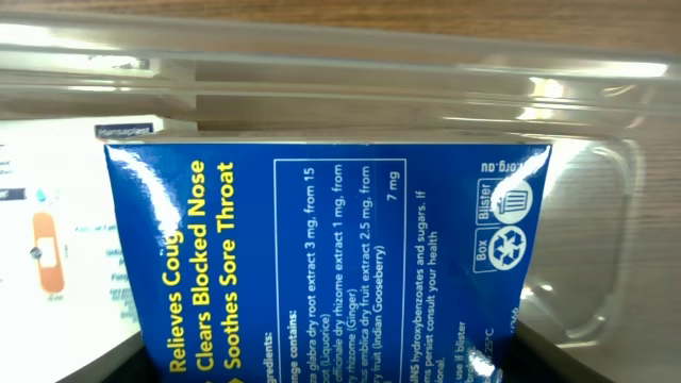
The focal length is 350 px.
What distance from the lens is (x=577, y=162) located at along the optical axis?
166 millimetres

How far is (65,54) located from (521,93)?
0.190 meters

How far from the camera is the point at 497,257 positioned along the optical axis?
0.219 ft

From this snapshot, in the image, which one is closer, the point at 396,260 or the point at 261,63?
the point at 396,260

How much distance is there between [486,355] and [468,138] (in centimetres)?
4.4

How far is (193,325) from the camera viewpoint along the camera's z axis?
0.062 meters

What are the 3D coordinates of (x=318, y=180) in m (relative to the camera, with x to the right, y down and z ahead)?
(-0.004, -0.002, 0.061)

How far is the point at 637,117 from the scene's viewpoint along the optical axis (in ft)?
0.547

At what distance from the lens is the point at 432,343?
0.068 metres

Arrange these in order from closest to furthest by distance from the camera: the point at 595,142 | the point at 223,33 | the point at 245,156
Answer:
the point at 245,156, the point at 223,33, the point at 595,142

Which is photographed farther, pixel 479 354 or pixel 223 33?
pixel 223 33

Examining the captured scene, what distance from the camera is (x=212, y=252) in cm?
6.1

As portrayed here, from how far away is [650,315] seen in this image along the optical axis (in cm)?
18.5

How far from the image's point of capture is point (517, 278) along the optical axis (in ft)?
0.224

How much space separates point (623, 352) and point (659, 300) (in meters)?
0.034

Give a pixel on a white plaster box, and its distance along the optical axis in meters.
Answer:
(48, 228), 0.097 meters

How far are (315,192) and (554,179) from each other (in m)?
0.150

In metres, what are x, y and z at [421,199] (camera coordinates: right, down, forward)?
(0.015, 0.001, 0.063)
